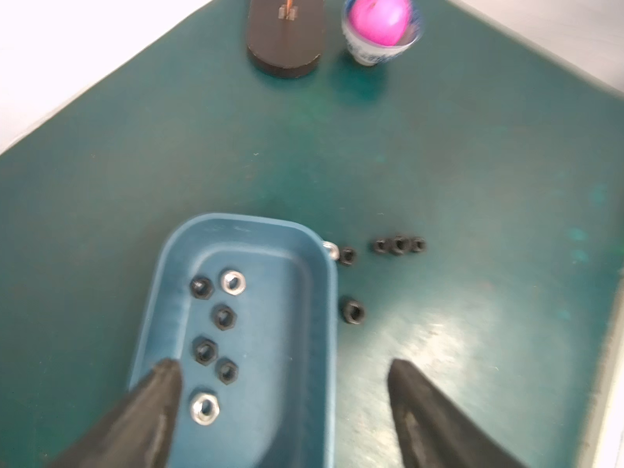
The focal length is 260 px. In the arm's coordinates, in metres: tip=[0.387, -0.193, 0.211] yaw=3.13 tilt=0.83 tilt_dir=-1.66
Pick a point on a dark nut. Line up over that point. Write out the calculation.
Dark nut: pixel (204, 346)
Spot straight below the gripper: (268, 347)
Gap right in the picture ≈ -0.066 m
Gap up in the picture ≈ 0.001 m
Picture right, in the arm's axes = (cos(yaw), sin(yaw)) = (cos(3.13), sin(3.13)) = (-1.000, 0.012)
Picture up, in the arm's axes = (-sin(yaw), cos(yaw)) = (-0.012, -1.000)
Move = gap right * picture right + gap up * picture up = -0.066 * (-1.000, 0.012) + 0.001 * (-0.012, -1.000) = (0.066, -0.002) m
Goal = tip + move = (0.387, -0.193) + (0.066, -0.002) = (0.453, -0.195) m
Length of the move = sqrt(0.066^2 + (-0.002)^2) = 0.066 m
Lined up before moving (within 0.02 m)? 0.066 >= 0.02, so no
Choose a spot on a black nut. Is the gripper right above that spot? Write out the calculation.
Black nut: pixel (201, 288)
Spot straight below the gripper: (268, 347)
Gap right in the picture ≈ -0.075 m
Gap up in the picture ≈ 0.056 m
Picture right, in the arm's axes = (cos(yaw), sin(yaw)) = (cos(3.13), sin(3.13)) = (-1.000, 0.012)
Picture up, in the arm's axes = (-sin(yaw), cos(yaw)) = (-0.012, -1.000)
Move = gap right * picture right + gap up * picture up = -0.075 * (-1.000, 0.012) + 0.056 * (-0.012, -1.000) = (0.074, -0.057) m
Goal = tip + move = (0.387, -0.193) + (0.074, -0.057) = (0.461, -0.250) m
Length of the move = sqrt(0.074^2 + (-0.057)^2) = 0.093 m
Lined up (within 0.02 m)? 0.093 >= 0.02, so no
